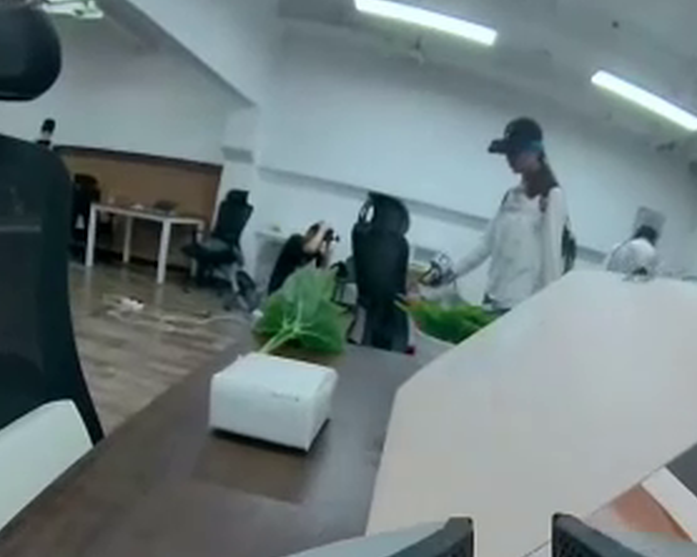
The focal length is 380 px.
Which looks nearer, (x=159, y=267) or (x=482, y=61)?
(x=482, y=61)

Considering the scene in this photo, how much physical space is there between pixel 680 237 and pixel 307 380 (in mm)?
5534

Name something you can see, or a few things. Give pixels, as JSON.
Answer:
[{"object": "lifted cover", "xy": [567, 392]}]

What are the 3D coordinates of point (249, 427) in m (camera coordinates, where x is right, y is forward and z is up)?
(-0.094, 0.342, -0.129)

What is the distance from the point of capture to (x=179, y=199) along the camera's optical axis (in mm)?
5066

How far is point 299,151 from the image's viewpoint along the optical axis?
465.3 cm

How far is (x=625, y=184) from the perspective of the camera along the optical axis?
385.9 centimetres

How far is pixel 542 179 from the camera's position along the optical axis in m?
1.493

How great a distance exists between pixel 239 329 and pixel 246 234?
176.1cm

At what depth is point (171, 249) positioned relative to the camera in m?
5.125

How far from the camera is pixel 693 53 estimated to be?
2.304 m

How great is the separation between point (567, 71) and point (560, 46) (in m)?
0.513

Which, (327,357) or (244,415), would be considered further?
(327,357)

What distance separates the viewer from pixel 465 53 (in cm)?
382.8

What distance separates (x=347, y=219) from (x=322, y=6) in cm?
242.0

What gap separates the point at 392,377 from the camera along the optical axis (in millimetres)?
563

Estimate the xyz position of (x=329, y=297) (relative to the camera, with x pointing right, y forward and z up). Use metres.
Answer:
(-0.033, 0.681, -0.032)

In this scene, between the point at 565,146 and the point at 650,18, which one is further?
the point at 565,146
